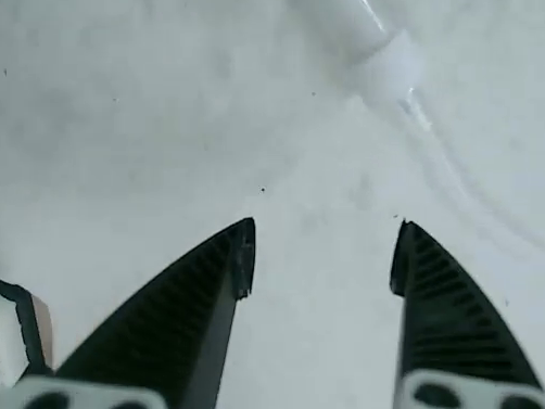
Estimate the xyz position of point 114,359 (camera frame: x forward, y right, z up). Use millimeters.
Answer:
(90, -28, -28)

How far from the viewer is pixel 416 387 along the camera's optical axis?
3.15 inches

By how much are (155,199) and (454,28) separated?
0.445 feet

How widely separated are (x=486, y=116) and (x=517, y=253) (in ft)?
0.203

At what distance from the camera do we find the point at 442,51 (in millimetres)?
166

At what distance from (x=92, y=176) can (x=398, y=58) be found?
0.447 feet

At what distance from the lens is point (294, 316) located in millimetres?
233

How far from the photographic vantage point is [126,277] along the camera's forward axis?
23.8 centimetres

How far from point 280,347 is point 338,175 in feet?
0.330

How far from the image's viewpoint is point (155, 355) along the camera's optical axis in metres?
0.091

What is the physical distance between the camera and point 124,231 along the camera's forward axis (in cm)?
22.5

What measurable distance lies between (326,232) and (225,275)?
9.6 centimetres

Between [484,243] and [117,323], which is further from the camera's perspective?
[484,243]

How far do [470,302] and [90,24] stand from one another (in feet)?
0.533

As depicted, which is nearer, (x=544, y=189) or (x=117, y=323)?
(x=117, y=323)

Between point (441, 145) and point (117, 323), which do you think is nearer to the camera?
point (117, 323)

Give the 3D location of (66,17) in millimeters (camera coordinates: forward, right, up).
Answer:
(184, -77, 70)

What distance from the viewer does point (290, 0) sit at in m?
0.165

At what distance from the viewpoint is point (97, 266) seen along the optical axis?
0.237 metres

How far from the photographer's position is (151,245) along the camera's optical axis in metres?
0.226

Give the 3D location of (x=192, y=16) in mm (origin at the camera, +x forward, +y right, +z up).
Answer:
(174, -28, 67)
